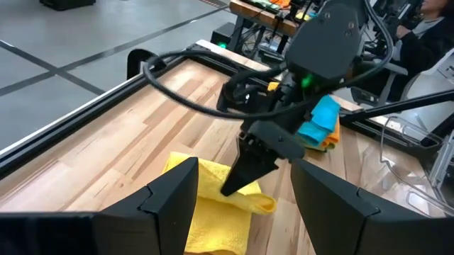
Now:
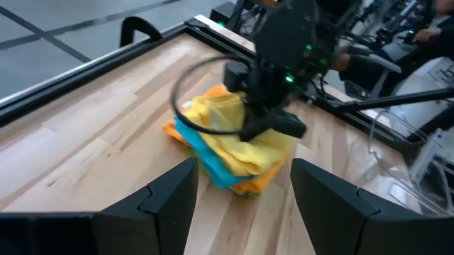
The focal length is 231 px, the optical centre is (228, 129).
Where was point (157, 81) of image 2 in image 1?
[164, 108]
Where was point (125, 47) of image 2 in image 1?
[132, 79]
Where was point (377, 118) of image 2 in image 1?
[386, 124]
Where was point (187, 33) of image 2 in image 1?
[190, 59]
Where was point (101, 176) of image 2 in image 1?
hidden
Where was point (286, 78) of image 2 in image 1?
moved
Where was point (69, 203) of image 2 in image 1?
hidden
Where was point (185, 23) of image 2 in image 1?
[187, 49]
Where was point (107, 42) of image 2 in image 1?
[116, 72]
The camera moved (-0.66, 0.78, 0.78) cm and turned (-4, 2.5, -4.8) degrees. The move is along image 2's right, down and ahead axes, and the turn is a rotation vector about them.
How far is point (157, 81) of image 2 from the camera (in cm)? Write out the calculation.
Same point in image 1: (164, 108)
Lens distortion: small
Without the rotation = (164, 108) rotated by (4, -2.5, 4.8) degrees = (155, 85)
Disparity in y = 85 - 81 = 4 px, too small to triangulate
Depth ~ 48.8 cm
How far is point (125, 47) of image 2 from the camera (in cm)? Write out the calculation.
Same point in image 1: (132, 79)
Lens distortion: small
Without the rotation = (132, 79) rotated by (4, -2.5, 4.8) degrees = (123, 52)
Disparity in y = 52 - 47 = 5 px, too small to triangulate
Depth ~ 49.9 cm
